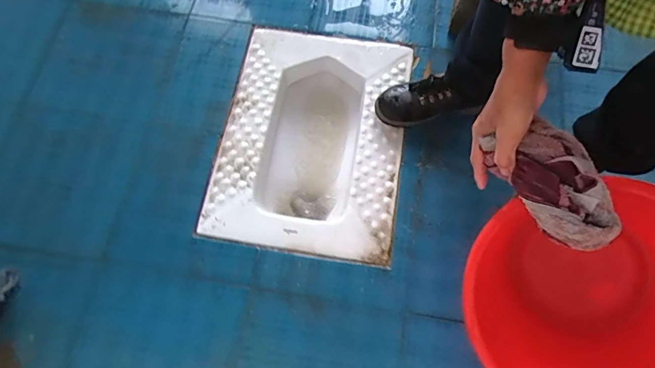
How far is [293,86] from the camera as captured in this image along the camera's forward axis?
94.0 cm

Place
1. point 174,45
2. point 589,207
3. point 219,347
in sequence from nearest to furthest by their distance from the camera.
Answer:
point 589,207
point 219,347
point 174,45

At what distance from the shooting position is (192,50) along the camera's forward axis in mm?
924

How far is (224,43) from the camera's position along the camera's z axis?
925 millimetres

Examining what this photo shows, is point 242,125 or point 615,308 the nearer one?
point 615,308

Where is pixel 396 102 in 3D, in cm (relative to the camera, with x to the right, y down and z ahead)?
(14.2, -16.9, 81.8)

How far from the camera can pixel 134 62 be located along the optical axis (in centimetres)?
92.5

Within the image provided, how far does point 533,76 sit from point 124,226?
740 mm

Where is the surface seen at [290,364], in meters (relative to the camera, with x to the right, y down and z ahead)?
(-0.064, 0.318, 0.733)

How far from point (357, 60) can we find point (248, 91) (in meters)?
0.257

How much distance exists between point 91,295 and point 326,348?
1.466 ft

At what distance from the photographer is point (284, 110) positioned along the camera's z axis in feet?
3.082

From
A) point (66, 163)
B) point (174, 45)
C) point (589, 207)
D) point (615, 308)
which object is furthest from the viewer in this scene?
point (174, 45)

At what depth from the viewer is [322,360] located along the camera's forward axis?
0.733m

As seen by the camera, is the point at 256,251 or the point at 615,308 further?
the point at 256,251

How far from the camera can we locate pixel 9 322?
2.456 ft

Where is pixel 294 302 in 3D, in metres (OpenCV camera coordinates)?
(-0.061, 0.220, 0.765)

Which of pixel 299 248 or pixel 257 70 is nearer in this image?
pixel 299 248

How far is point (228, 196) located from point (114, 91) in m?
0.359

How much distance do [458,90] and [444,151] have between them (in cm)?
12.8

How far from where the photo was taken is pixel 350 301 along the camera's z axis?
75.9 cm

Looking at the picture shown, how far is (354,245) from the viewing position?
2.616 ft

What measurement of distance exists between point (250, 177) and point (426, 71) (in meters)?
0.461
